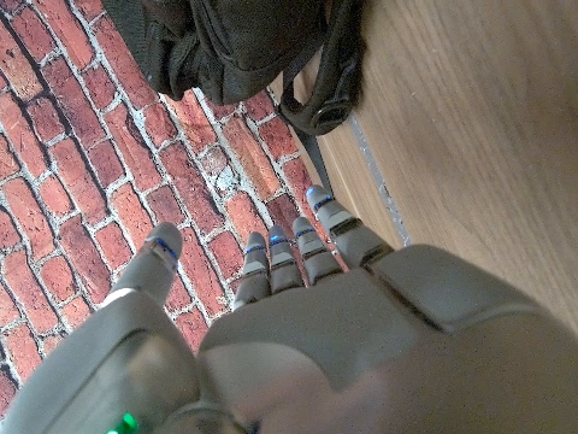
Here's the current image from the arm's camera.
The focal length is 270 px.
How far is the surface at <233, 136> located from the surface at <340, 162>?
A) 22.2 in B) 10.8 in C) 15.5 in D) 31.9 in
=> B
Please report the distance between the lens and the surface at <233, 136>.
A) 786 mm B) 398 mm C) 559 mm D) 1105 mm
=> C
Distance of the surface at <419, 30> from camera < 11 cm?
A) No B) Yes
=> A
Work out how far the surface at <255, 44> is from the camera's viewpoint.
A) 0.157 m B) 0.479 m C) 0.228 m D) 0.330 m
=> A
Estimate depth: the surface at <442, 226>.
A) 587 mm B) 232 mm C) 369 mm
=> B
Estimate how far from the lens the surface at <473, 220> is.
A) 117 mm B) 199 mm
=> B
